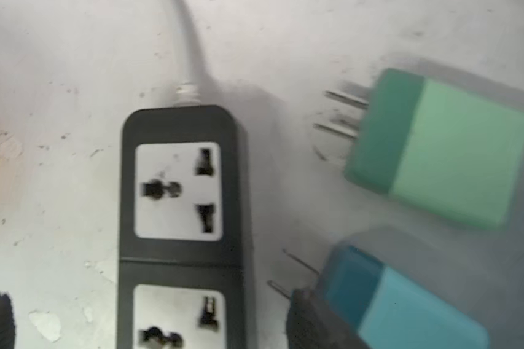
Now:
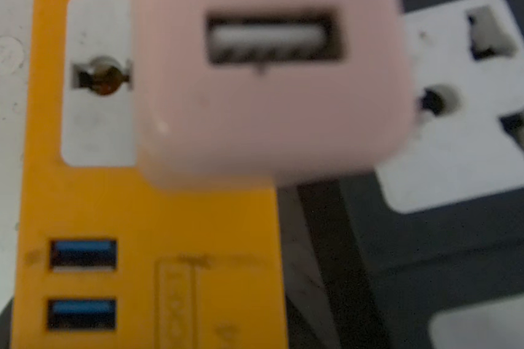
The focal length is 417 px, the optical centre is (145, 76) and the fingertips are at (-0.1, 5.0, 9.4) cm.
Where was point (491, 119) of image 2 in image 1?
[191, 204]
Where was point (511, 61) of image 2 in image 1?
[211, 178]
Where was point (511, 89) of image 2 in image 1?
[206, 192]
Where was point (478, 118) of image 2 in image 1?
[185, 202]
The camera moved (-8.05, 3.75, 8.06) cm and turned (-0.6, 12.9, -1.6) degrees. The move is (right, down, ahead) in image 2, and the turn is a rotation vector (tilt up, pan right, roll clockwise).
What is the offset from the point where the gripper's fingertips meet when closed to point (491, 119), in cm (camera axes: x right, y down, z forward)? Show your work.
In image 1: (191, 204)
Lens distortion: small
Corrected for the turn = (191, 204) rotated by (0.6, -12.9, 1.6) degrees = (93, 199)
Parallax in x = 93 - 491 = -398 px
Pixels from centre = 93 - 145 = -52 px
Depth = (focal length * move right - pixels from centre * move ahead) / parallax = (417 * (-8.05) - (-52) * 8.06) / (-398) = (-3356.85 - (-419.12)) / (-398) = -2937.73 / (-398) = 7.4 cm
Right of the camera = (x - centre x) * depth / focal length = (491 - 145) * 7.4 / 417 = 6.1 cm
Down from the camera = (y - centre y) * depth / focal length = (119 - 76) * 7.4 / 417 = 0.8 cm
From the fingertips = (right, down, depth) - fingertips = (6.1, 0.8, 7.4) - (-0.1, 5.0, 9.4) = (6.2, -4.2, -2.0) cm
Would the fingertips close on that exact spot? no
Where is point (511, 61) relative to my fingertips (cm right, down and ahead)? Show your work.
In image 1: (211, 178)
Lens distortion: small
Corrected for the turn = (211, 178) rotated by (0.6, -12.9, 1.6) degrees = (114, 173)
Parallax in x = 114 - 511 = -397 px
Pixels from centre = 114 - 145 = -31 px
Depth = (focal length * move right - pixels from centre * move ahead) / parallax = (417 * (-8.05) - (-31) * 8.06) / (-397) = (-3356.85 - (-249.86)) / (-397) = -3106.99 / (-397) = 7.8 cm
Right of the camera = (x - centre x) * depth / focal length = (511 - 145) * 7.8 / 417 = 6.8 cm
Down from the camera = (y - centre y) * depth / focal length = (61 - 76) * 7.8 / 417 = -0.3 cm
From the fingertips = (right, down, depth) - fingertips = (6.8, -0.3, 7.8) - (-0.1, 5.0, 9.4) = (6.9, -5.3, -1.6) cm
Would the fingertips close on that exact spot? no
